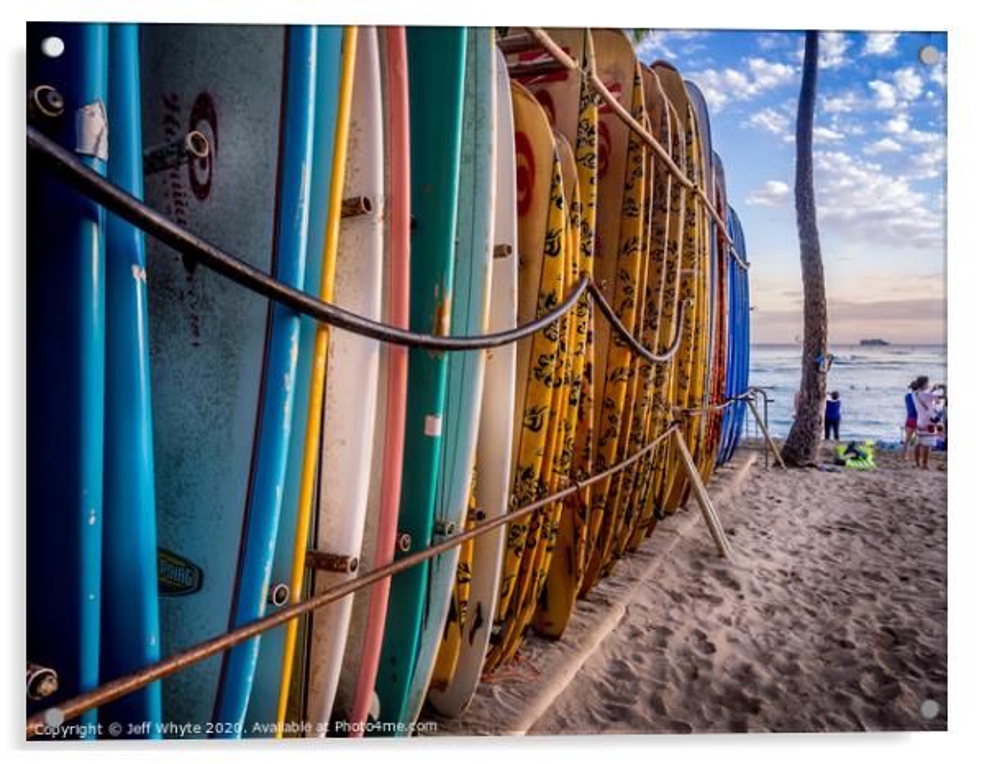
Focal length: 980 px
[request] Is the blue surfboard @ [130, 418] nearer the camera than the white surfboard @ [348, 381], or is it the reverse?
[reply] blue surfboard
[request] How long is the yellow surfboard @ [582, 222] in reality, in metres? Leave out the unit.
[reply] 3.01
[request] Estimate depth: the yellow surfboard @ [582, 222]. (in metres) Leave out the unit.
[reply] 4.53
